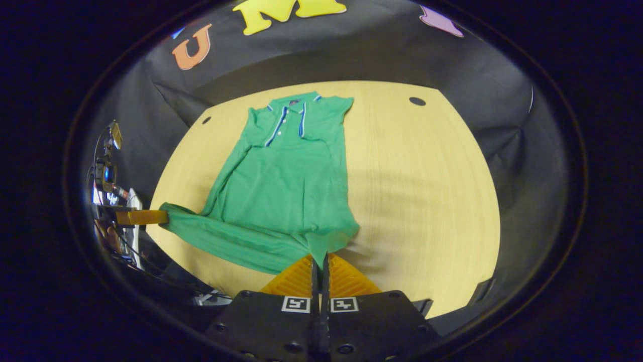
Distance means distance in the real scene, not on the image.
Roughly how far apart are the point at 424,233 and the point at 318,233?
0.17 meters

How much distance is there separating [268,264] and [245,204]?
0.14 metres

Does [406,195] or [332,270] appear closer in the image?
[332,270]

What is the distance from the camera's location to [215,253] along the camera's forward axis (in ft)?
0.72

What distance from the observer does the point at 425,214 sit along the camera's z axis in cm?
22.8

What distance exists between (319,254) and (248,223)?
193 mm

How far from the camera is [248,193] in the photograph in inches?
11.88

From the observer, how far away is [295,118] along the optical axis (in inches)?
15.55

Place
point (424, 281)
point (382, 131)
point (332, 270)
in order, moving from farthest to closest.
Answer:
point (382, 131) > point (424, 281) > point (332, 270)

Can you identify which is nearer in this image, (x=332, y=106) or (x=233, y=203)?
(x=233, y=203)

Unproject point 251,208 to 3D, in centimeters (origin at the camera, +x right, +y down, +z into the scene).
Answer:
(-13.4, 5.1, 28.4)

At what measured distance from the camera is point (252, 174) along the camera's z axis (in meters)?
0.32

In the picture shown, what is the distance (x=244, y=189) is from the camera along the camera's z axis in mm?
307

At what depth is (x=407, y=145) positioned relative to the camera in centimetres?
30.0

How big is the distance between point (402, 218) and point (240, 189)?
0.32 m

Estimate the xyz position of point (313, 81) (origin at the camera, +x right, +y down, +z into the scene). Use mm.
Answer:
(-33, -450, 495)

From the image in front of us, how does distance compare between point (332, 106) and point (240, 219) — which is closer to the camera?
point (240, 219)

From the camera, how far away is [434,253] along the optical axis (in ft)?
0.64

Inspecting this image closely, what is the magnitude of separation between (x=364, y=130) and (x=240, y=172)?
0.985 ft

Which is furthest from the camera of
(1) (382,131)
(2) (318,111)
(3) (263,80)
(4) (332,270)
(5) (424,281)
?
(3) (263,80)

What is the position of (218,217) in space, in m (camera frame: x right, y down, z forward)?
(-0.218, 0.077, 0.281)

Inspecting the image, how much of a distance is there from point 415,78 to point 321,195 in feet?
1.90

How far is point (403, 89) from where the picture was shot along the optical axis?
41.2cm
